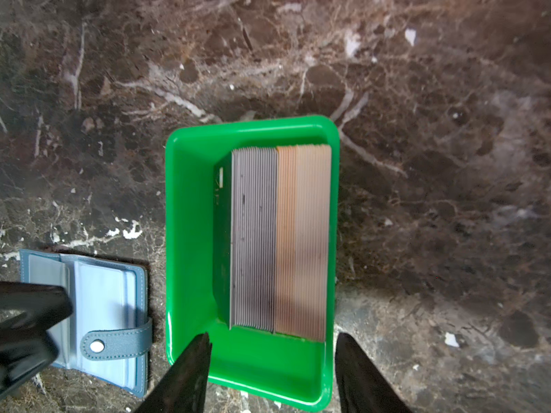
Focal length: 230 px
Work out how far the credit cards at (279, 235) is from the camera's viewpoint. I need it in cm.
Approximately 11.1 cm.
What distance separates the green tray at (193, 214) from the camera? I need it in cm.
The green tray at (193, 214) sits about 14.4 cm away.
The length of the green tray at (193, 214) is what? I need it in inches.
About 5.1 in.
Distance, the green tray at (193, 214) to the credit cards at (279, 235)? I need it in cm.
That's roughly 6.3 cm.
